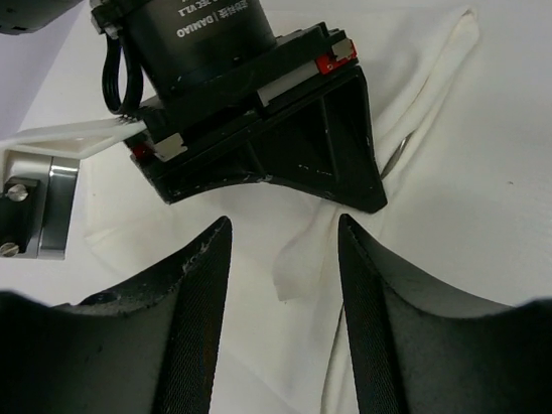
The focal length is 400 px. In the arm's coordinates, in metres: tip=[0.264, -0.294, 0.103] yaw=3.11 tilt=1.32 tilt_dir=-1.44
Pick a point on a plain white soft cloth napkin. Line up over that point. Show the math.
Plain white soft cloth napkin: at (283, 365)
Spot straight below the gripper: (367, 260)
Gap right in the picture ≈ -0.055 m
Gap up in the picture ≈ -0.055 m
Picture right, in the arm's axes = (cos(yaw), sin(yaw)) = (cos(3.11), sin(3.11)) = (-1.000, 0.032)
Picture up, in the arm's axes = (-sin(yaw), cos(yaw)) = (-0.032, -1.000)
Move = gap right × picture right + gap up × picture up = -0.055 × (-1.000, 0.032) + (-0.055) × (-0.032, -1.000) = (0.057, 0.053) m
Goal = tip + move = (0.264, -0.294) + (0.057, 0.053) = (0.321, -0.241) m
Length of the move = √(0.057² + 0.053²) = 0.078 m
Lined up already (within 0.02 m)? 0.078 ≥ 0.02, so no
